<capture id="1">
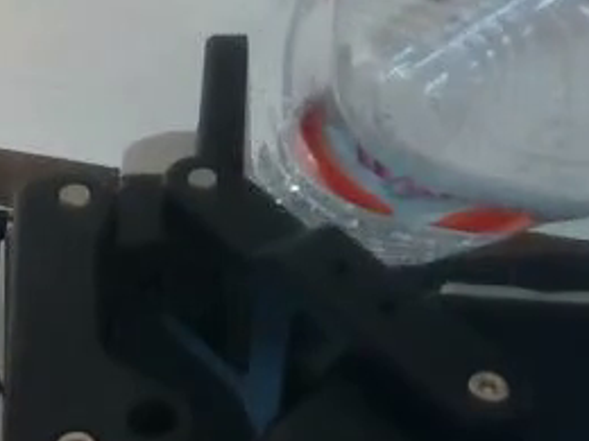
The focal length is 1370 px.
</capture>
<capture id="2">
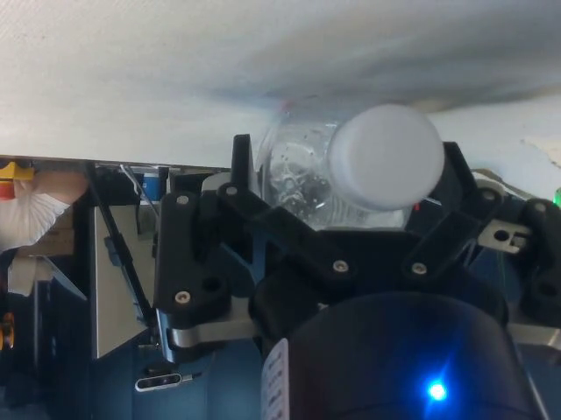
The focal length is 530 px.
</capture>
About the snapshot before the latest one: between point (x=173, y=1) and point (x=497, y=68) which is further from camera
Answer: point (x=173, y=1)
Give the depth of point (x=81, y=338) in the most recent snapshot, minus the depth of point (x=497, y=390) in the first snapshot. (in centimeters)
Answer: 309.1 centimetres
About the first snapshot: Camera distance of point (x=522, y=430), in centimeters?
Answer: about 13.3 centimetres
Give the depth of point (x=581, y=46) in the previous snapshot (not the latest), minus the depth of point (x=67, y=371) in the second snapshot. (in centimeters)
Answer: -312.1 centimetres
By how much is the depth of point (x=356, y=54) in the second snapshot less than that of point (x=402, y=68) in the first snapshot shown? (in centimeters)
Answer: 3.4 centimetres
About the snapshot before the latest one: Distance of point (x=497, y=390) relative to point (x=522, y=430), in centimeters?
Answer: about 0.5 centimetres
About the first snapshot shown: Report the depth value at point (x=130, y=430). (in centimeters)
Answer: about 14.1 centimetres
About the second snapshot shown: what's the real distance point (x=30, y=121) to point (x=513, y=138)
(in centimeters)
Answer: about 30.3 centimetres
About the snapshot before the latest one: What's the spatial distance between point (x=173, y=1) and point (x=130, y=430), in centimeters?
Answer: about 22.2 centimetres
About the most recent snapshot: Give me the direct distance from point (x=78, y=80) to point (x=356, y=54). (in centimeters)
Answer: about 11.0 centimetres
